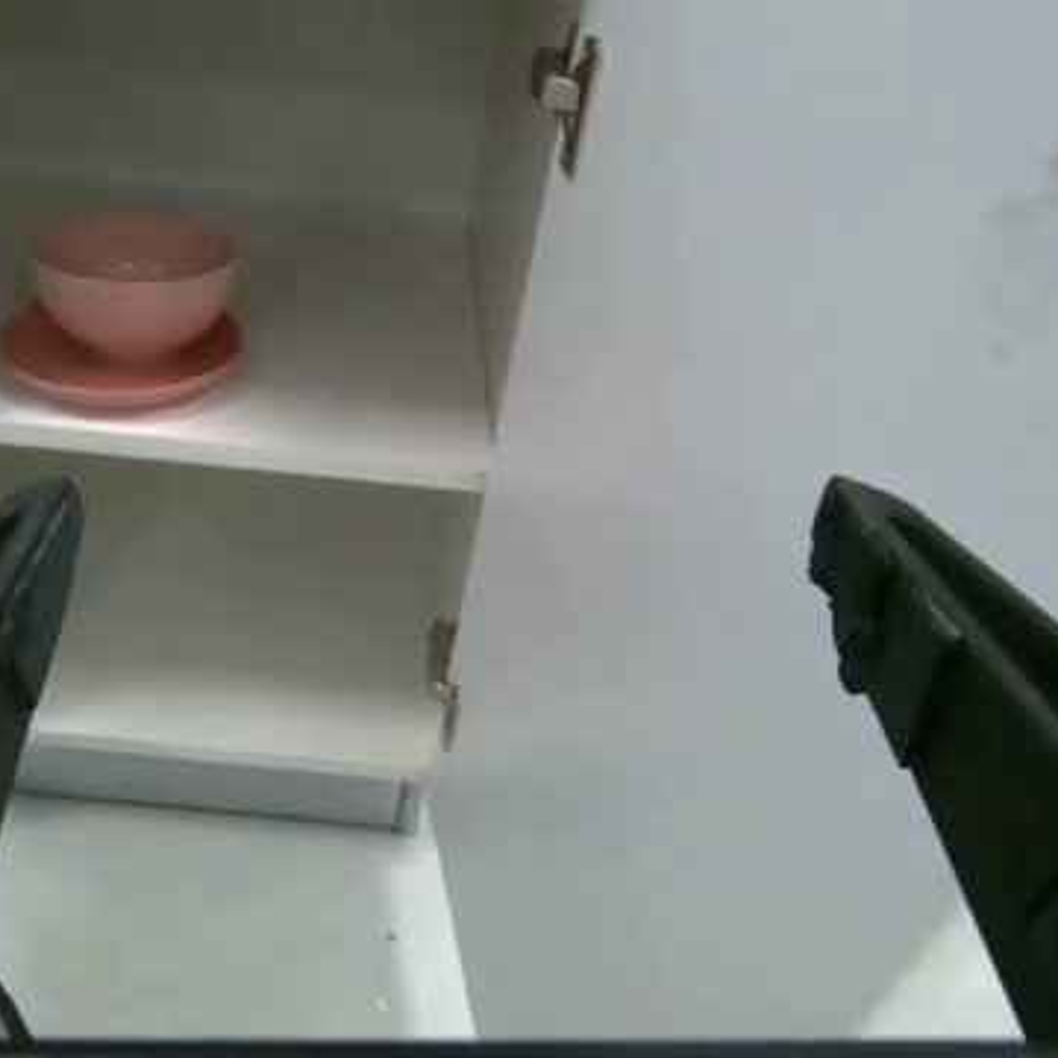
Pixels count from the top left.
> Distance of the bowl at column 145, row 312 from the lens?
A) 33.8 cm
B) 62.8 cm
B)
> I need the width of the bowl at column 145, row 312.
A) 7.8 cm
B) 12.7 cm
B)
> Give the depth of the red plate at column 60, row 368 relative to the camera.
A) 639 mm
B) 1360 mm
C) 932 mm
A)
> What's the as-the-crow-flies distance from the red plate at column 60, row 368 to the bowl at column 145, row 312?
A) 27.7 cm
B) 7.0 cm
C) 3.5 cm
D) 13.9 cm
B)
